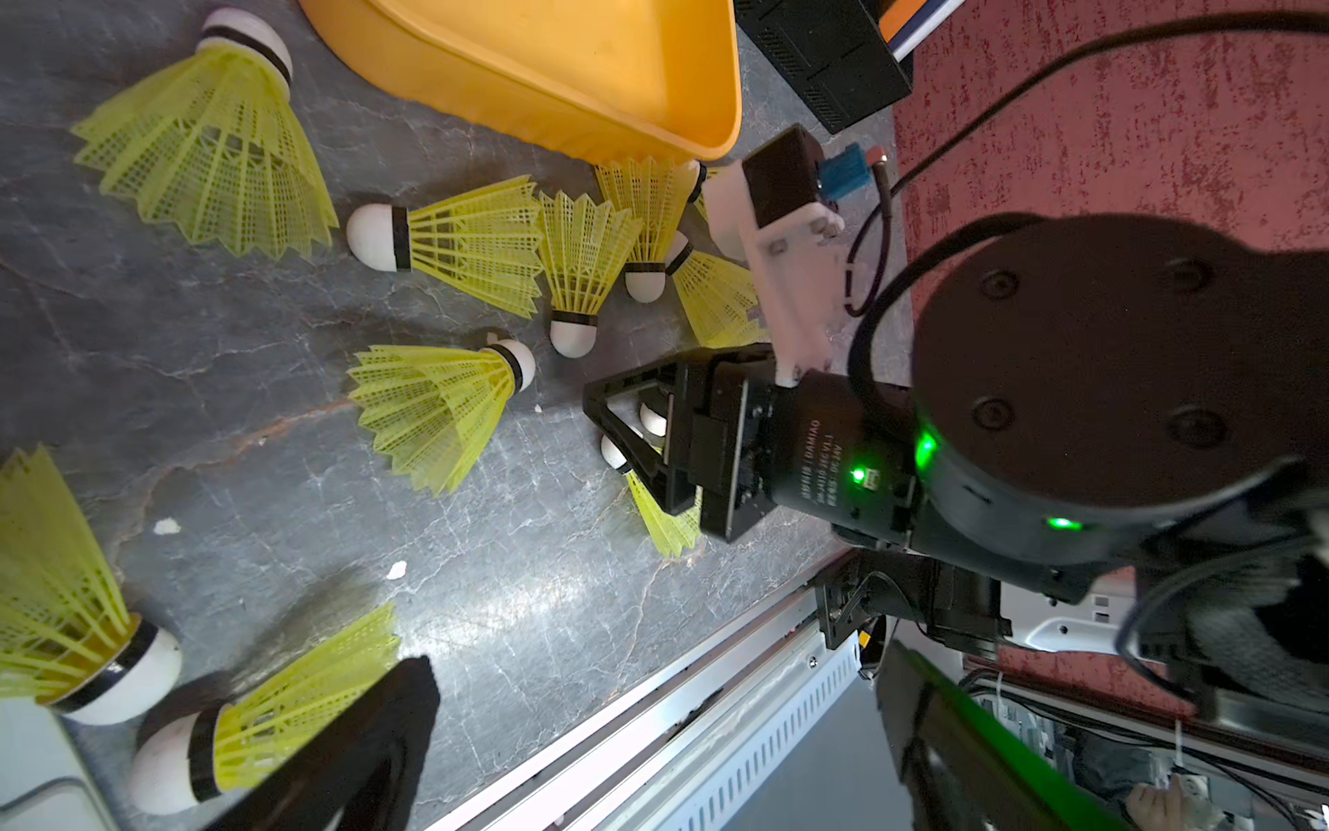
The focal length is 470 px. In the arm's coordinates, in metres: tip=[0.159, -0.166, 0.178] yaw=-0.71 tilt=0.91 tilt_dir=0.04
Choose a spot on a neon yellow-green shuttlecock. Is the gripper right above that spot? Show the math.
Neon yellow-green shuttlecock: at (431, 393)
Going straight down, the gripper lands at: (411, 556)
Offset right in the image ~ -0.003 m
Offset up in the image ~ 0.069 m
Image right, in the arm's axes = (cos(yaw), sin(yaw)) = (cos(-0.71), sin(-0.71)) = (0.758, -0.652)
Image up, in the arm's axes = (-sin(yaw), cos(yaw)) = (0.652, 0.758)
Move = offset right * image right + offset up * image up = -0.003 * (0.758, -0.652) + 0.069 * (0.652, 0.758) = (0.043, 0.054) m
New position = tip + move = (0.159, -0.166) + (0.043, 0.054) = (0.202, -0.112) m
Distance to move = sqrt(0.043**2 + 0.054**2) = 0.069 m
Lined up (within 0.02 m)? 0.069 >= 0.02, so no
